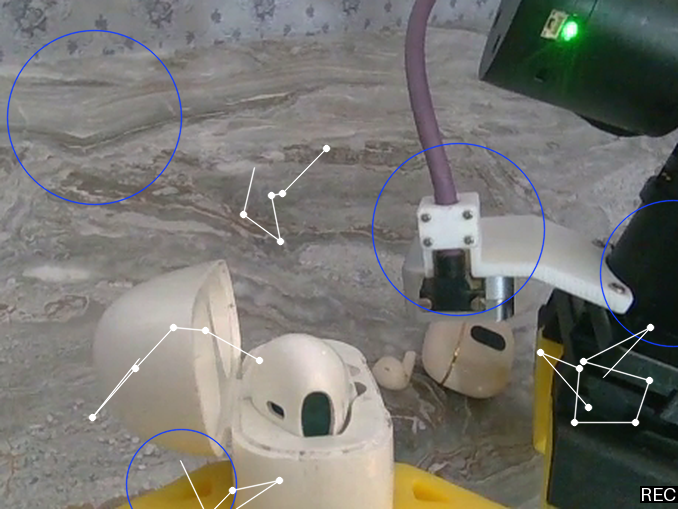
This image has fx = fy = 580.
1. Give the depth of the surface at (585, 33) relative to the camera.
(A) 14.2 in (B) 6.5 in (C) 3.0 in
B
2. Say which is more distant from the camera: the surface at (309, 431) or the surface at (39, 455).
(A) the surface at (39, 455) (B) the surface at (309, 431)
A
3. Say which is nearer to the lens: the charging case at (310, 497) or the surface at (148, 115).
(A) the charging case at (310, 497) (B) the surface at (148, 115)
A
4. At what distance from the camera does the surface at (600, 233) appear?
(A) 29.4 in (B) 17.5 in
B
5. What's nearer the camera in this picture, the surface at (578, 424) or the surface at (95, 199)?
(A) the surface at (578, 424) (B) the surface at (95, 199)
A
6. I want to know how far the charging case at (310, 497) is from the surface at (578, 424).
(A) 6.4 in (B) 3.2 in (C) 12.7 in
A
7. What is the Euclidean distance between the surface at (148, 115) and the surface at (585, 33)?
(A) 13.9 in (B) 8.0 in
A
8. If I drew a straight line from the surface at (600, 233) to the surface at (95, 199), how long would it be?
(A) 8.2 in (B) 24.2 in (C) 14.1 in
C
